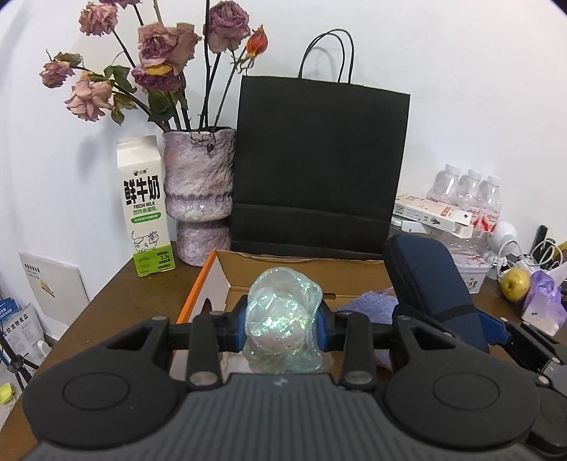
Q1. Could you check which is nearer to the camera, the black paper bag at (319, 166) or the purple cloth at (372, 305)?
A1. Looks like the purple cloth.

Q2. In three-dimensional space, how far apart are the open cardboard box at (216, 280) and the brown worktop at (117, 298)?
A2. My estimate is 18.0 cm.

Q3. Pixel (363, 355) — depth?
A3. Pixel (363, 355) sits about 7.0 cm away.

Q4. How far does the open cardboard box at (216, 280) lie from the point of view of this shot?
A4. About 36.8 cm.

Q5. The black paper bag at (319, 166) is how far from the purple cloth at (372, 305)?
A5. Straight line: 21.3 cm.

